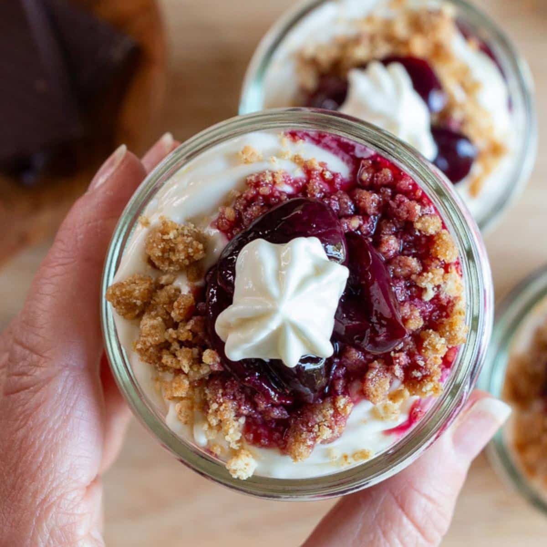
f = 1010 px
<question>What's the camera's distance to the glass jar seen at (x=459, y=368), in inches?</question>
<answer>8.7 in</answer>
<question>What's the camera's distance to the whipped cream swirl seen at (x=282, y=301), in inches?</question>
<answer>8.0 in</answer>
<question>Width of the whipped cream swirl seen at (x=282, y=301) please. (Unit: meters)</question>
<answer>0.028 m</answer>
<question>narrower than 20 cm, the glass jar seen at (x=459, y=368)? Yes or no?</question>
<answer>yes</answer>
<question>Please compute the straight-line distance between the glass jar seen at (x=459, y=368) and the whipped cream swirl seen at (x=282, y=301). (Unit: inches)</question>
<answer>1.8 in</answer>
